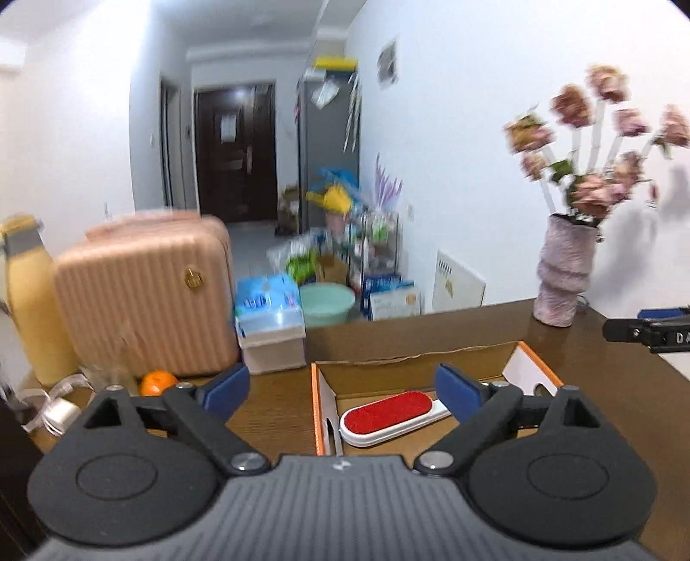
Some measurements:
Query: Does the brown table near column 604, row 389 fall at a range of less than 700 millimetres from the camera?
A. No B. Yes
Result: B. Yes
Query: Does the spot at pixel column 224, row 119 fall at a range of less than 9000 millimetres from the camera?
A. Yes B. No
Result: A. Yes
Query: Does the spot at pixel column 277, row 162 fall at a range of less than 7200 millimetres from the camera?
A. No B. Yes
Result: B. Yes
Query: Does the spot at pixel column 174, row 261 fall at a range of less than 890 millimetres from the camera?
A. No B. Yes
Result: B. Yes
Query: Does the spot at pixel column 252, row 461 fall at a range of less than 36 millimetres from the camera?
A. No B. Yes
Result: A. No
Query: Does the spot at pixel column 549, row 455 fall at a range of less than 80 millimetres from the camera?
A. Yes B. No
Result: A. Yes
